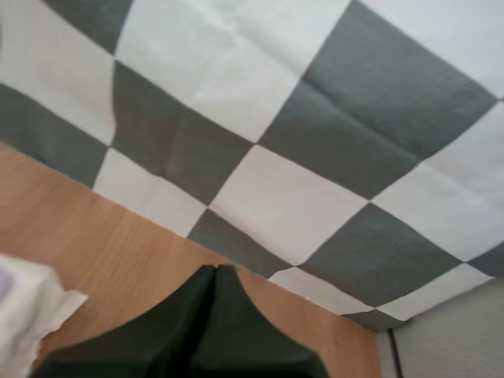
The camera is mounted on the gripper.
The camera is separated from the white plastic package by 27.7 centimetres.
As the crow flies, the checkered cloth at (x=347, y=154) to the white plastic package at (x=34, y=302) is 33.3 centimetres.
